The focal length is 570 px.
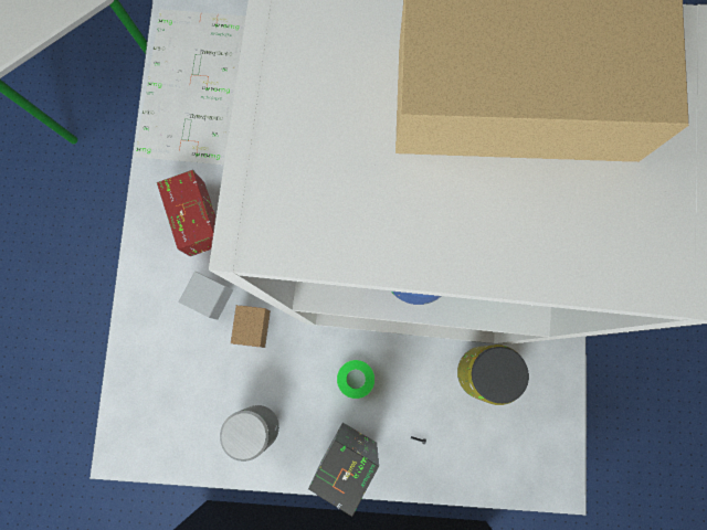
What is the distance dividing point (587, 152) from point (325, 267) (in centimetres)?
18.7

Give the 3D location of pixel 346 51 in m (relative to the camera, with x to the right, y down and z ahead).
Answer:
(-0.005, -0.151, 0.403)

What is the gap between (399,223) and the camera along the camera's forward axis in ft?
1.254

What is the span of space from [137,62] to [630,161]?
194.3cm

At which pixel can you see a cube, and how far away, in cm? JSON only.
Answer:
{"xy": [206, 296], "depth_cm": 93.9}

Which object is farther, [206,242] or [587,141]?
[206,242]

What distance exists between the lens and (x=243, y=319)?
36.99 inches

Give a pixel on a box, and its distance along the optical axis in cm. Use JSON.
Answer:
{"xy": [188, 212], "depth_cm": 95.0}

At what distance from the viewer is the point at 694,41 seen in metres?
0.398

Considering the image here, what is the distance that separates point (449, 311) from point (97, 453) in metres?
0.669

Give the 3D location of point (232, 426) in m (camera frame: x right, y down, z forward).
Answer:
(-0.181, 0.242, 0.854)

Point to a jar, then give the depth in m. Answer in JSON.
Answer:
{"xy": [493, 374], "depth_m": 0.834}

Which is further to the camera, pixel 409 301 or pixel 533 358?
pixel 533 358

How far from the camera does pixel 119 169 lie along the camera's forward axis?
190.7 cm

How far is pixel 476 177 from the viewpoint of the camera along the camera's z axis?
38.6 cm

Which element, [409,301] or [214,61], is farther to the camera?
[214,61]

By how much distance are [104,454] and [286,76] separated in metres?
0.808

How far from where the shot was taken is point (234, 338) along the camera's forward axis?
3.068 ft

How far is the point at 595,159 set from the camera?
1.256 feet

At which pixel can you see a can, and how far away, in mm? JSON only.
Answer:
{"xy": [249, 433], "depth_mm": 852}

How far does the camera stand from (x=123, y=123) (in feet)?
6.343
